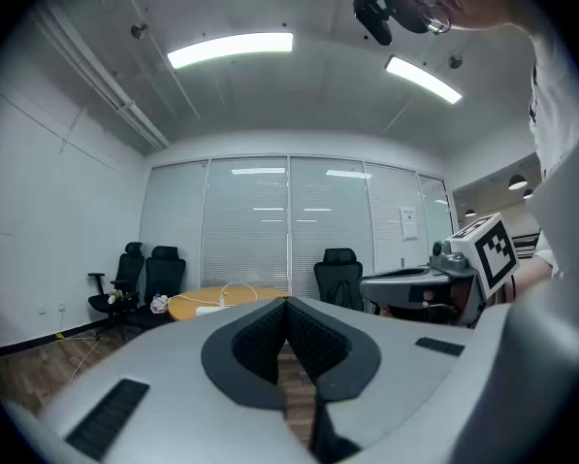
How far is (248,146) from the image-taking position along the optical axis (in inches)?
69.09

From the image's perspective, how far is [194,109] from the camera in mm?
1400

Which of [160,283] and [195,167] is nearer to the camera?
[160,283]

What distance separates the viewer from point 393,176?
1849 mm

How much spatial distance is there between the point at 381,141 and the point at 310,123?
46.64 inches

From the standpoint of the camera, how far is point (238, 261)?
5.255 feet

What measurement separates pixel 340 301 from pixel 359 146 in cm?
208.3

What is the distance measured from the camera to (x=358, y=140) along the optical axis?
6.150 ft

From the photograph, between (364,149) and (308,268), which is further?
(364,149)

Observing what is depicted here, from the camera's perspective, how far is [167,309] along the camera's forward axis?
1164mm

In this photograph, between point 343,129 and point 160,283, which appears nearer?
point 160,283

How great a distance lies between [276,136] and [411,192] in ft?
7.183

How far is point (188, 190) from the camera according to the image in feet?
5.421

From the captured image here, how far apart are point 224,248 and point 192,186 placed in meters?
0.944

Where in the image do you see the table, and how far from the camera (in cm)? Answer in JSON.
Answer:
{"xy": [230, 299], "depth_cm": 106.5}

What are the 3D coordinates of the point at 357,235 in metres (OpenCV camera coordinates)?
(0.835, 0.045, 1.712)

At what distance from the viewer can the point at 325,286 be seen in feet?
4.532

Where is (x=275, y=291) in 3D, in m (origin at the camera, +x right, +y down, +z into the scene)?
(-0.132, 0.591, 1.384)
